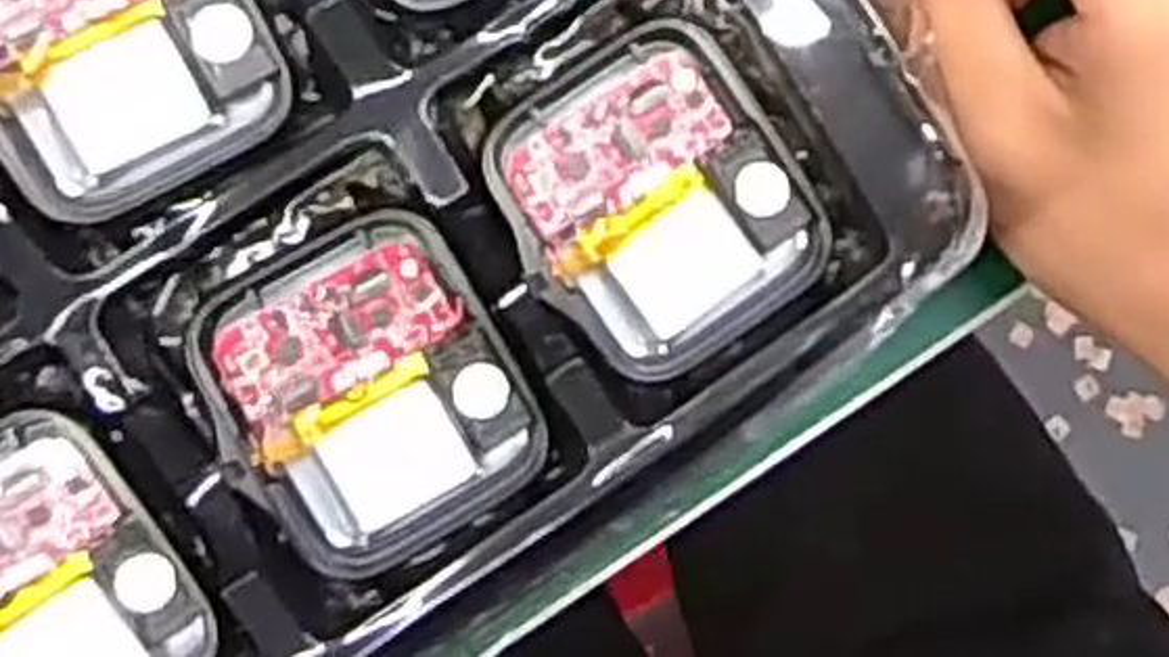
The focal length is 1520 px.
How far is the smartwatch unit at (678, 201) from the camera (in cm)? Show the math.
Endpoints: (565, 72), (738, 339)
Actual span ≈ 4.3 cm
Apparent span = √((738 - 565)² + (339 - 72)²) = 318 px
Depth = focal length × actual span / apparent span = 1520 × 4.3 / 318 = 20.6 cm
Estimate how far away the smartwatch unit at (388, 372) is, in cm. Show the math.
Endpoints: (283, 257), (442, 540)
Actual span ≈ 4.3 cm
Apparent span = √((442 - 283)² + (540 - 257)²) = 325 px
Depth = focal length × actual span / apparent span = 1520 × 4.3 / 325 = 20.1 cm
